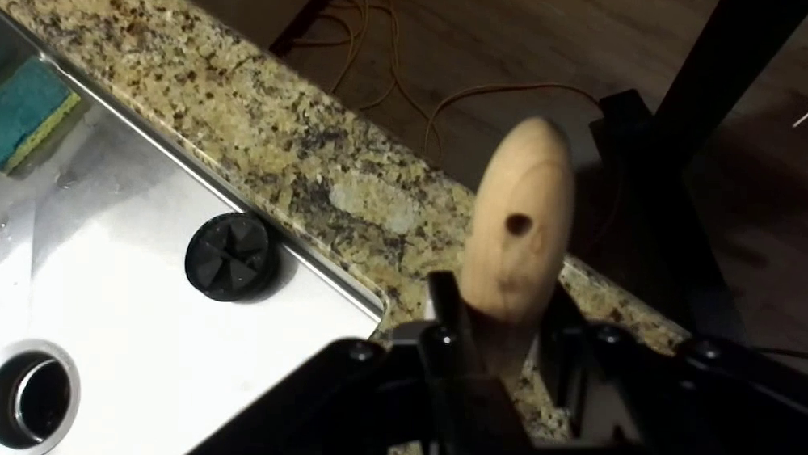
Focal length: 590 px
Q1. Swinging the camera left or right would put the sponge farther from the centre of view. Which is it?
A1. right

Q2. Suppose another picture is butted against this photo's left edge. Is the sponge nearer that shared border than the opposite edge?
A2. yes

